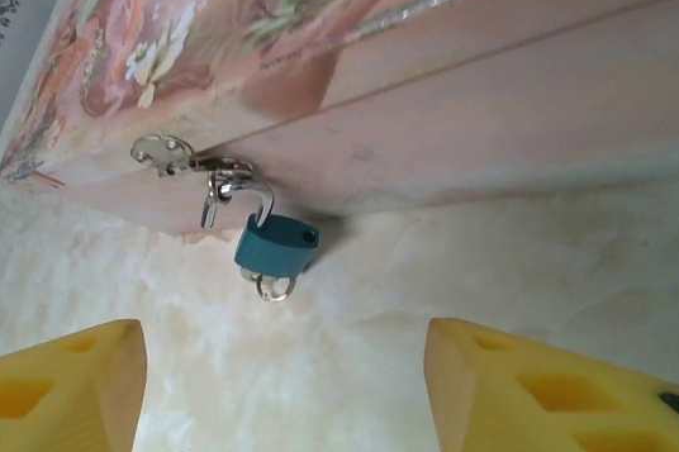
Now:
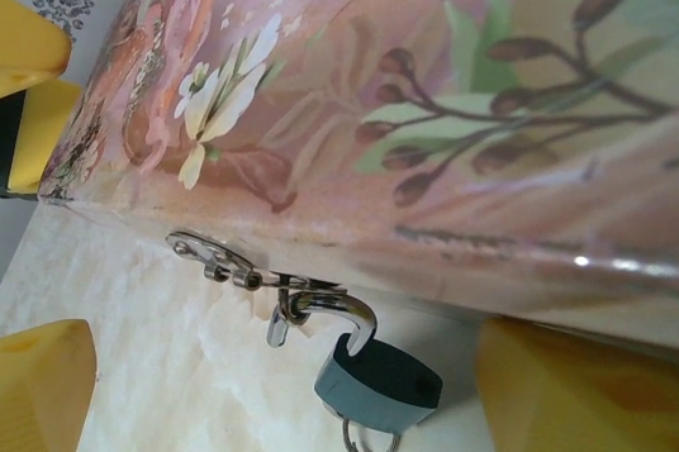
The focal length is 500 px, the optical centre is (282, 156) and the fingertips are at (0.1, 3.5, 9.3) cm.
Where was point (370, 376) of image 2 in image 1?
[273, 235]
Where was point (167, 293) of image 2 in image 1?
[110, 255]
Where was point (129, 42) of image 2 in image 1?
[72, 49]
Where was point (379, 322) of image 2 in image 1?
[275, 196]
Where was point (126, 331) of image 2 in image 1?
[73, 298]
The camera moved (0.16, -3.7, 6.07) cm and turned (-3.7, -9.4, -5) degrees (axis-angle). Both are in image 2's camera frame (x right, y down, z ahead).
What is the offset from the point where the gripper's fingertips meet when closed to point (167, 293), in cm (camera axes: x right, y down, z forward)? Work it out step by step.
In image 1: (110, 255)
Lens distortion: small
Without the rotation = (110, 255) rotated by (3.7, 9.4, 5) degrees = (193, 207)
Disparity in y = 207 - 293 = -86 px
Pixels from centre = 207 - 156 = 51 px
Depth = (focal length * move down - pixels from centre * move ahead) / disparity = (500 * (-3.7) - 51 * 6.07) / (-86) = (-1850 - 309.57) / (-86) = -2159.57 / (-86) = 25.1 cm
Right of the camera = (x - centre x) * depth / focal length = (167 - 282) * 25.1 / 500 = -5.8 cm
Down from the camera = (y - centre y) * depth / focal length = (293 - 156) * 25.1 / 500 = 6.9 cm
From the fingertips = (right, down, depth) - fingertips = (-5.8, 6.9, 25.1) - (0.1, 3.5, 9.3) = (-5.9, 3.4, 15.8) cm
Between the fingers? no
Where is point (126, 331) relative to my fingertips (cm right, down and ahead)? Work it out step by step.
In image 1: (73, 298)
Lens distortion: small
Without the rotation = (73, 298) rotated by (3.7, 9.4, 5) degrees = (157, 243)
Disparity in y = 243 - 331 = -88 px
Pixels from centre = 243 - 156 = 87 px
Depth = (focal length * move down - pixels from centre * move ahead) / disparity = (500 * (-3.7) - 87 * 6.07) / (-88) = (-1850 - 528.09) / (-88) = -2378.09 / (-88) = 27.0 cm
Right of the camera = (x - centre x) * depth / focal length = (126 - 282) * 27.0 / 500 = -8.4 cm
Down from the camera = (y - centre y) * depth / focal length = (331 - 156) * 27.0 / 500 = 9.4 cm
From the fingertips = (right, down, depth) - fingertips = (-8.4, 9.4, 27.0) - (0.1, 3.5, 9.3) = (-8.5, 5.9, 17.7) cm
Between the fingers? no
